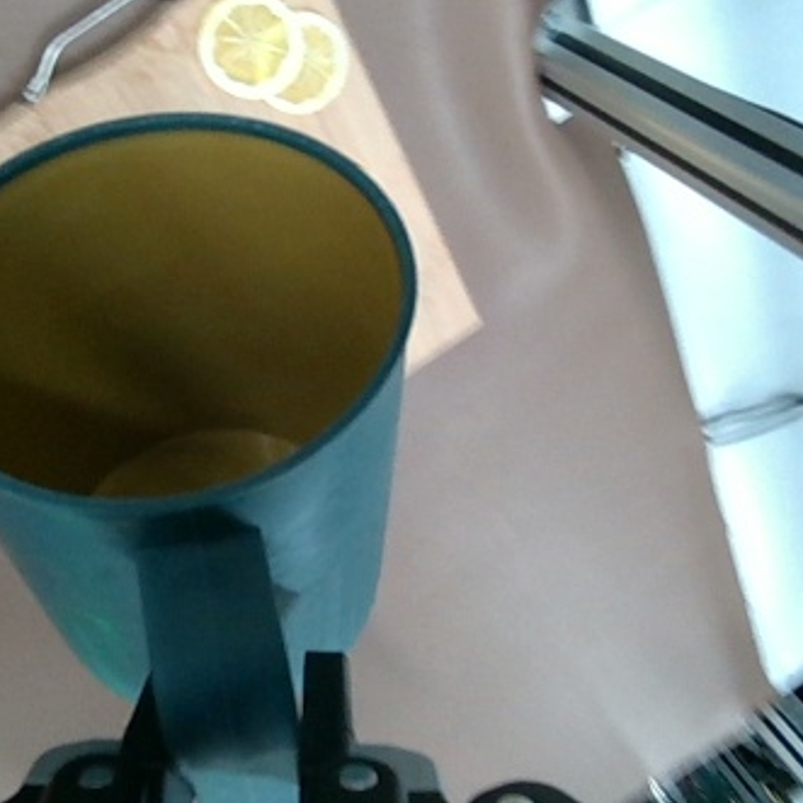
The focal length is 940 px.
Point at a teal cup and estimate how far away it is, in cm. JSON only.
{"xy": [146, 335], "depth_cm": 19.8}
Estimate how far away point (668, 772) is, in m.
1.445
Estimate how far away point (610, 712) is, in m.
1.243
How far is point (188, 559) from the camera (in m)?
0.126
